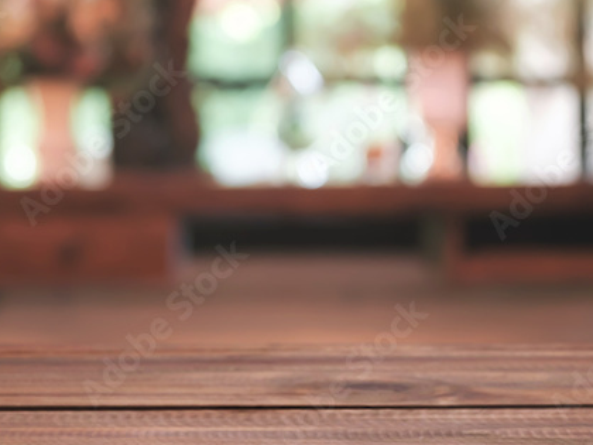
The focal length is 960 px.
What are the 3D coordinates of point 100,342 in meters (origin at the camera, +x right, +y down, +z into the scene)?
(-0.54, 0.33, 2.67)

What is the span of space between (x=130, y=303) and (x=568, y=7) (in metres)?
1.63

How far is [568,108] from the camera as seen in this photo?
10.2 ft

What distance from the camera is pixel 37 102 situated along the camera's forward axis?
2.62 m

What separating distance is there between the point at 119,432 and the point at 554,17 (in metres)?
2.73

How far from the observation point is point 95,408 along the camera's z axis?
2.05 feet

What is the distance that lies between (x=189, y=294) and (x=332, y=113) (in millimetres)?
719

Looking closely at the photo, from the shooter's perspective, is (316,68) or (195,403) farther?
(316,68)

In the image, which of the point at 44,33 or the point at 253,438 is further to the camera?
the point at 44,33

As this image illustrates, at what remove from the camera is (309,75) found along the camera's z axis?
2.99 meters

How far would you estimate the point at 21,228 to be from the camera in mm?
2282

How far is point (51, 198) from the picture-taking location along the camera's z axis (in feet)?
7.34

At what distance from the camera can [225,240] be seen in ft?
9.53

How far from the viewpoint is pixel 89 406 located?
631 millimetres

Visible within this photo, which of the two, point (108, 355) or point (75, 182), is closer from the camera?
point (108, 355)

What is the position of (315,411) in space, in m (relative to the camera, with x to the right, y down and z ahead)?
(0.01, 0.12, 0.63)

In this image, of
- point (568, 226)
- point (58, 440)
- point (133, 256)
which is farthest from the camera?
point (568, 226)

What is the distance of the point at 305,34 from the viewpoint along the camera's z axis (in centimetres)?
300

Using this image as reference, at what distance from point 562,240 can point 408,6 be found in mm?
800

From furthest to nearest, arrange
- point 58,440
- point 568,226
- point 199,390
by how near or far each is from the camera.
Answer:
point 568,226
point 199,390
point 58,440

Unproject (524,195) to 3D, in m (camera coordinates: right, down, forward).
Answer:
(0.52, -0.06, 2.26)

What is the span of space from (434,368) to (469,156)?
2.34 m

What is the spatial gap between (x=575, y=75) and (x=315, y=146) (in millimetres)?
847
